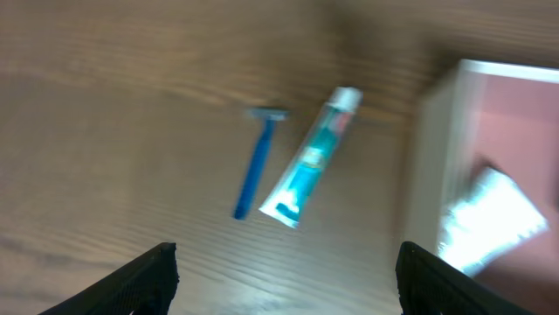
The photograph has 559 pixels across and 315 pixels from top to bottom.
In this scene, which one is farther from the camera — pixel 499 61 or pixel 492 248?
pixel 499 61

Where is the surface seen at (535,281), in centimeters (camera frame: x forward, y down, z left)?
(25.3, 11.1, -22.9)

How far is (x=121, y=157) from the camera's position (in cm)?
31.0

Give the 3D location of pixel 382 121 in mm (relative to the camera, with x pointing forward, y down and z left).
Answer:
(285, -37, -101)

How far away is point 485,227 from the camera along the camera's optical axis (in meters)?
0.240

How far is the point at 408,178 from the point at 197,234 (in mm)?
219

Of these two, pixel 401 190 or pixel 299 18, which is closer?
pixel 401 190

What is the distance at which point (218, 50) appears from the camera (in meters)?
0.313

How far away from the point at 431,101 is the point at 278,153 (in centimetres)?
15.6

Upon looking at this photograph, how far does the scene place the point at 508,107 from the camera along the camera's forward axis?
10.14 inches

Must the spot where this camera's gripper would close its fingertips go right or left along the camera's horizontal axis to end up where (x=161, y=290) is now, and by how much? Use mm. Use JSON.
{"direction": "left", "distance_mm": 36}

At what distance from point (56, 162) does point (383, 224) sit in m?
0.360

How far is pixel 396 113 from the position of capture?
285 mm

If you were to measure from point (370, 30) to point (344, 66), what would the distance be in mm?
48

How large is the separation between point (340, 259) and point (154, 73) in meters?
0.281

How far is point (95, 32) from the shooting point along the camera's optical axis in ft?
1.088

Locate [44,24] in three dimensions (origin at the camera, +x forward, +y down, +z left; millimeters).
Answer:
(340, -161, 288)

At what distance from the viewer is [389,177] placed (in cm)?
27.8

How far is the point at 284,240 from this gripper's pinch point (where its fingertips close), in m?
0.193

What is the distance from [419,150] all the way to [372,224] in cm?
8.4

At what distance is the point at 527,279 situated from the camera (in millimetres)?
254

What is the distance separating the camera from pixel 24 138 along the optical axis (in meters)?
0.325

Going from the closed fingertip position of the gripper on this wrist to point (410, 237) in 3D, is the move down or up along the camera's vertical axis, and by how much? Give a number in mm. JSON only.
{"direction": "down", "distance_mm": 37}

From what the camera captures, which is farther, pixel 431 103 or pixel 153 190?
pixel 153 190

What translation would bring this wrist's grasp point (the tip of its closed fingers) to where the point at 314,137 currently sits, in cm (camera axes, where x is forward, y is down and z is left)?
(17.9, -5.3, -3.2)
